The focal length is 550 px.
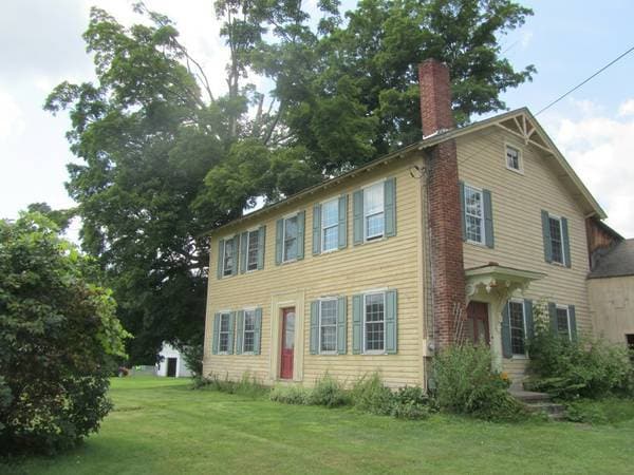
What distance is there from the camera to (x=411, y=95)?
25.3 metres

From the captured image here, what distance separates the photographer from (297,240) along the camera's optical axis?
16.3 m

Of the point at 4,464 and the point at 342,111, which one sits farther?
the point at 342,111

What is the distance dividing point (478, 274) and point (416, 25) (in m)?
18.8

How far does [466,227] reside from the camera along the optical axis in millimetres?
13016

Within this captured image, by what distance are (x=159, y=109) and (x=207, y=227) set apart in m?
5.46

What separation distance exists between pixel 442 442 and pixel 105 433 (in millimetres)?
5116

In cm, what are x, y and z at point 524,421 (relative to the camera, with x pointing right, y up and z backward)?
(384, -341, -1016)

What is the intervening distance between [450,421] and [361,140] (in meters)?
16.2

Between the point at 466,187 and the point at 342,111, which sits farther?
the point at 342,111

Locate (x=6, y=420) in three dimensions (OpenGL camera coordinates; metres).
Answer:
(-3.69, -2.18, -6.53)

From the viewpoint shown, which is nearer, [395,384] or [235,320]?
[395,384]

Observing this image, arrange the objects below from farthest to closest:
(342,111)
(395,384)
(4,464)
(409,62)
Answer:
(409,62) → (342,111) → (395,384) → (4,464)

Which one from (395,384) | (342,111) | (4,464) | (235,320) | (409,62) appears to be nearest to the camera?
(4,464)

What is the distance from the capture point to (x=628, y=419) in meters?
10.9

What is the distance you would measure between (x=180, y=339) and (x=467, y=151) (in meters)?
15.7

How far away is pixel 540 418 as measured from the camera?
33.8 ft

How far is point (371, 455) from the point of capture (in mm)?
7133

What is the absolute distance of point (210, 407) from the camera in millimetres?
12273

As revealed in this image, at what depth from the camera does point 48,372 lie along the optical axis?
667 cm

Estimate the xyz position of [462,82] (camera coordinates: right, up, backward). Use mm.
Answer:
(7052, 7514, -26672)

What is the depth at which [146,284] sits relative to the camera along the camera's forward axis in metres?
22.5

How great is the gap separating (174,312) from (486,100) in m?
17.9
